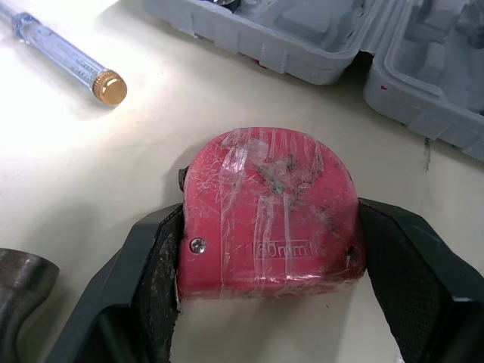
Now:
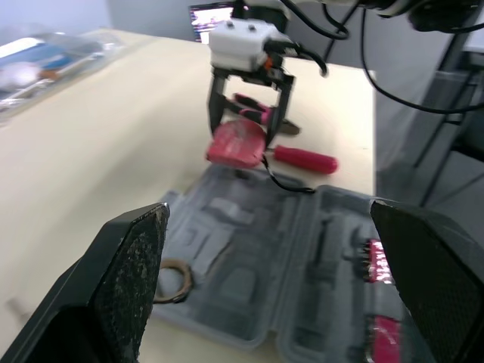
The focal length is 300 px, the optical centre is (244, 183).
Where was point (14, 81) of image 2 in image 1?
out of view
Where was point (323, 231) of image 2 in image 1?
out of view
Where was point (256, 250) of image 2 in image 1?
out of view
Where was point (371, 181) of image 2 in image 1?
out of view
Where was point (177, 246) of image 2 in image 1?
out of view
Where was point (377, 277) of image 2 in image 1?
out of view
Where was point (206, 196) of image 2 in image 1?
out of view
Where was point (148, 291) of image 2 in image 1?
on the gripper
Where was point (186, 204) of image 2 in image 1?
out of view
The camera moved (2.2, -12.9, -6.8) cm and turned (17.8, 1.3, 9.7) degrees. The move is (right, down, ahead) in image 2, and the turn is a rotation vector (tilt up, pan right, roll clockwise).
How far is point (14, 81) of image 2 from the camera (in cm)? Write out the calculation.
Match in image 1: out of view, so can't triangulate
Estimated depth ≈ 48.3 cm
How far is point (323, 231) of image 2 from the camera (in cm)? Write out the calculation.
Match in image 1: out of view, so can't triangulate
Estimated depth ≈ 29.2 cm
